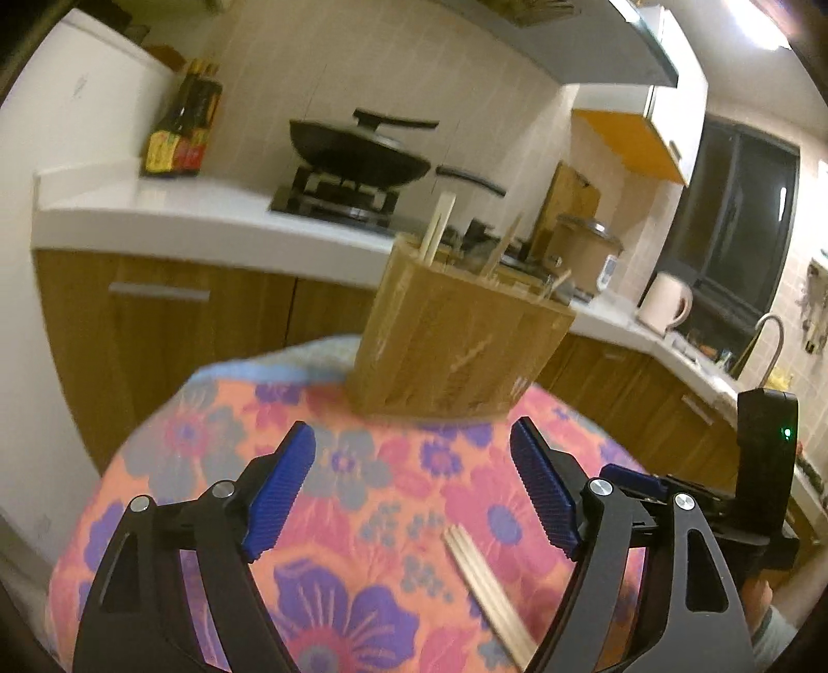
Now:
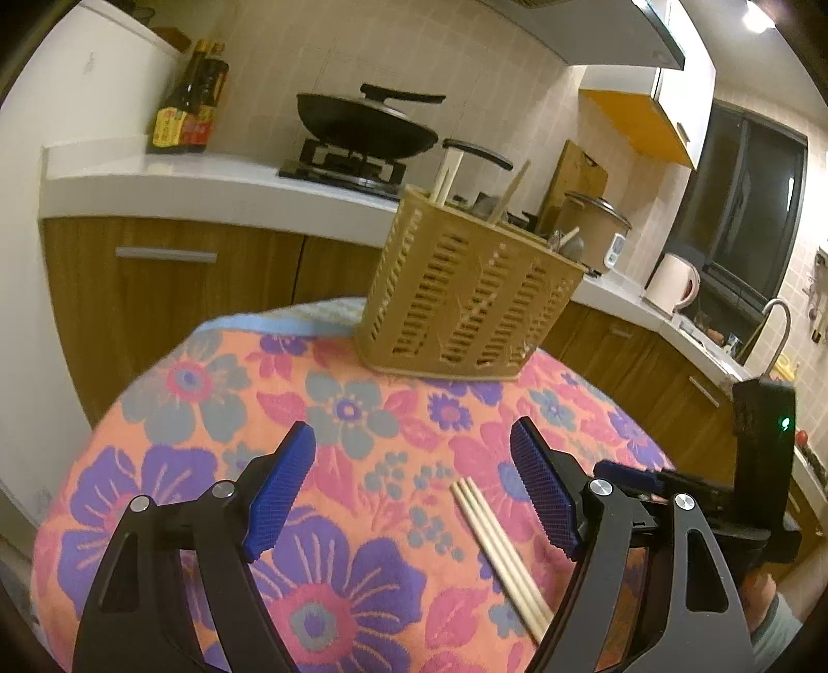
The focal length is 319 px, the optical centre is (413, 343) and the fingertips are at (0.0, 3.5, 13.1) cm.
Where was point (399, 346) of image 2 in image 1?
[392, 395]
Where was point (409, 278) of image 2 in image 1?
[400, 329]
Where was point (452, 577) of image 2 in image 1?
[443, 618]
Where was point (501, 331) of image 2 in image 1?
[493, 373]
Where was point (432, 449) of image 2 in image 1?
[424, 497]
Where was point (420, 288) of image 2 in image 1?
[411, 340]
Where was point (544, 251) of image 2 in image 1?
[536, 300]
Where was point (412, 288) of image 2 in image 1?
[404, 338]
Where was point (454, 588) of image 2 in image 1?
[445, 627]
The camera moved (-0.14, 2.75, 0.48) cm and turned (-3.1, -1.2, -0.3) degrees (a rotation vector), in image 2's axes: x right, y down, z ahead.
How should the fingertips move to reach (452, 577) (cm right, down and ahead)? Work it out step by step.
Match in image 1: (443, 618)
Lens distortion: too large to triangulate
Depth ~ 13.8 cm
Right of the camera ~ 2.1 cm
Down from the camera ~ 12.7 cm
From the fingertips = (right, down, depth) - fingertips = (2.1, 12.7, 13.8) - (0.0, 3.5, 13.1) = (2.1, 9.2, 0.7) cm
Between the fingers? no
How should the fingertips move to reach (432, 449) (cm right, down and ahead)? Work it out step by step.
Match in image 1: (424, 497)
Lens distortion: too large to triangulate
Depth ~ 21.8 cm
Right of the camera ~ 1.4 cm
Down from the camera ~ 7.5 cm
From the fingertips = (right, down, depth) - fingertips = (1.4, 7.5, 21.8) - (0.0, 3.5, 13.1) = (1.4, 4.0, 8.7) cm
Between the fingers? no
